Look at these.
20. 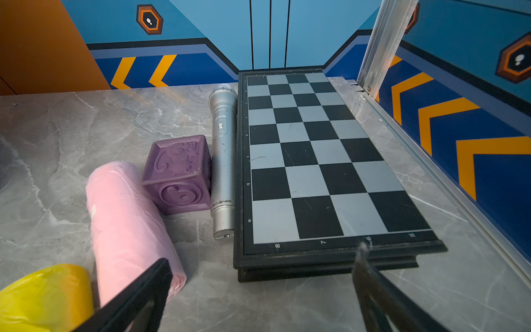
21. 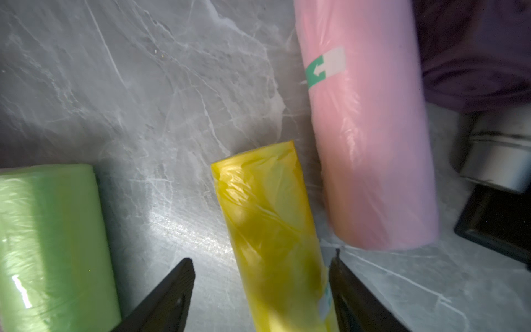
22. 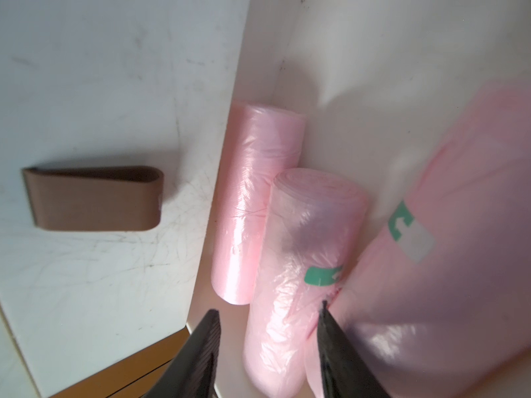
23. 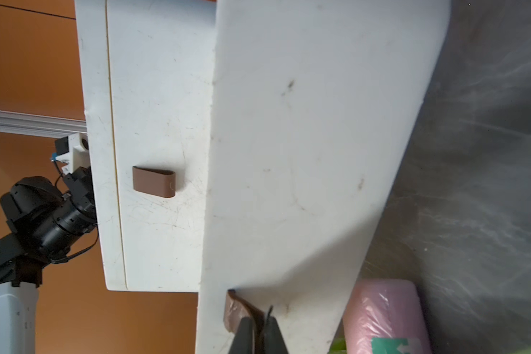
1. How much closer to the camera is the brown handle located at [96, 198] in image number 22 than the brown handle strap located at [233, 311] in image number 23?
2.9 cm
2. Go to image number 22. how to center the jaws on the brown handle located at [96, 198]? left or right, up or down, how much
left 5.7 cm / up 5.4 cm
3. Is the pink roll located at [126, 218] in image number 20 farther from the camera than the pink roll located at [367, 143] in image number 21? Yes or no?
yes
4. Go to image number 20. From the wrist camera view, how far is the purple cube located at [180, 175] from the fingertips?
roughly 11.4 cm
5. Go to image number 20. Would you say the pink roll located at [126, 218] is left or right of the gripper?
left
